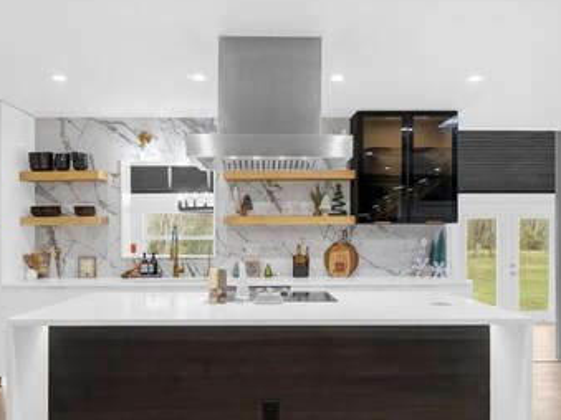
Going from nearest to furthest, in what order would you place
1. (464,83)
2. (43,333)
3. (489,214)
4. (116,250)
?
(43,333), (464,83), (116,250), (489,214)

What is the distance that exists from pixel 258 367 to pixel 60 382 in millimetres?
1008

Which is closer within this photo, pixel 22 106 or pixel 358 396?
pixel 358 396

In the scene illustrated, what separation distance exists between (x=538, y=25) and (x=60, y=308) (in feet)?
9.89

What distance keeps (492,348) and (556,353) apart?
3604mm

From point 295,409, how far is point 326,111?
3.23m

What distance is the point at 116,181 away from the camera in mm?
5966

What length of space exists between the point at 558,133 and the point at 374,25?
3.58 metres

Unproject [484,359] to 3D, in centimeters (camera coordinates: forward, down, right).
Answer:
(317, 77, 105)

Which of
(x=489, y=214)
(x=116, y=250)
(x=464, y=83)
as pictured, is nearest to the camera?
(x=464, y=83)

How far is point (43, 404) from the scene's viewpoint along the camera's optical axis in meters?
3.01

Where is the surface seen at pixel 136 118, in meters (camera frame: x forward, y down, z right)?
(6.02, -0.88, -1.39)

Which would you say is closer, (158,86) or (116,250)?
(158,86)

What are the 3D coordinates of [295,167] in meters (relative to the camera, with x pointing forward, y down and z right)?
(4.19, -0.28, 0.10)

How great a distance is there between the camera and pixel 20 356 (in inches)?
109

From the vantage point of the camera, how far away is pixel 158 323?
9.21 ft

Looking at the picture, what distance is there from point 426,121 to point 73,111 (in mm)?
3183

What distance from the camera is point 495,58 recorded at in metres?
4.18

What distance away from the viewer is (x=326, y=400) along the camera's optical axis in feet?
10.2

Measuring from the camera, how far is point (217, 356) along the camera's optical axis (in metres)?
3.10

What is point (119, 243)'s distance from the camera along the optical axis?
5.92 meters

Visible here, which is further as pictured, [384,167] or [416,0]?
[384,167]

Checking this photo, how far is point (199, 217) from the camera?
593cm
